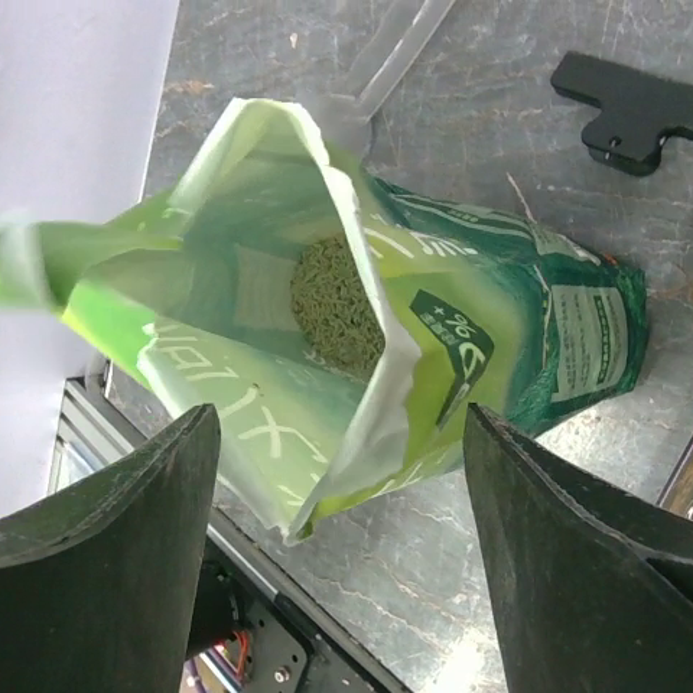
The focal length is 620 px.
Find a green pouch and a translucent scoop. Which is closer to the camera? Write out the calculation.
Green pouch: at (527, 340), depth ≈ 18.9 cm
Translucent scoop: at (344, 109), depth ≈ 41.9 cm
Depths: 18.9 < 41.9
Closer to the camera: green pouch
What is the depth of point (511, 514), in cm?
10.6
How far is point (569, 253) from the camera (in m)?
0.246
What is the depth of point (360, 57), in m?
0.408
